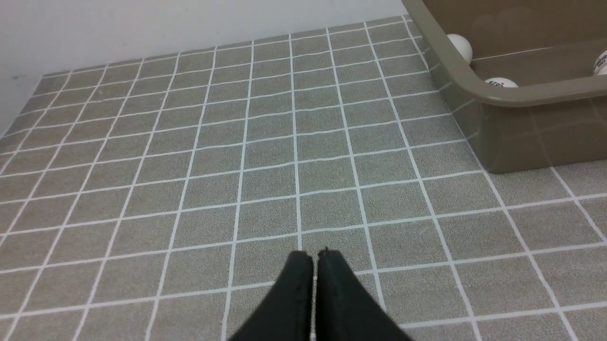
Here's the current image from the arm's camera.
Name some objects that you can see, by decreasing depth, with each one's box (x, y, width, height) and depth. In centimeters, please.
1. brown plastic bin: [402, 0, 205, 173], 41.1 cm
2. white round object: [447, 34, 26, 31], 40.5 cm
3. white round object: [485, 77, 33, 11], 34.9 cm

